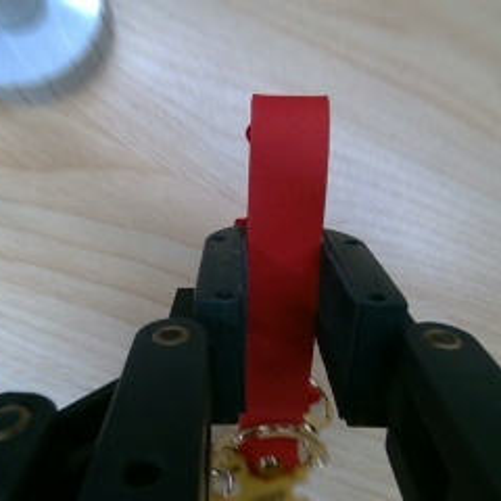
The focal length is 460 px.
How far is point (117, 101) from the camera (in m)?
0.162
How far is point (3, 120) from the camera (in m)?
0.157
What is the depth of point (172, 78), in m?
0.165
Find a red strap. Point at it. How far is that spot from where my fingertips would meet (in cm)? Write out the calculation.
Where the fingertips would meet: pixel (279, 276), depth ≈ 11.2 cm
Red strap: pixel (289, 309), depth ≈ 9.7 cm
Ahead = object depth − fingertip depth = 9.7 − 11.2 = -1.5 cm
Right of the fingertips ≈ 0.1 cm
Down from the fingertips ≈ 0.6 cm
Straight-line distance = √(ahead² + right² + down²) = √((-1.5)² + 0.1² + 0.6²) = 1.6 cm
